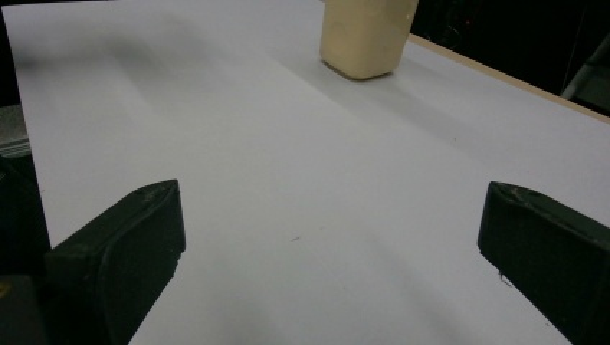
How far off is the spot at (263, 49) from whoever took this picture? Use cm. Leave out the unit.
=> 41.4
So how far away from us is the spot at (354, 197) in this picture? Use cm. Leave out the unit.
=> 22.5
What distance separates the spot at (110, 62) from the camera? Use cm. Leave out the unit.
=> 34.6
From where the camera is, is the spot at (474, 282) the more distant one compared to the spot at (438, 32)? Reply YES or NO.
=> NO
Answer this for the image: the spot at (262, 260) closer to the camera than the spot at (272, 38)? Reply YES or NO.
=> YES
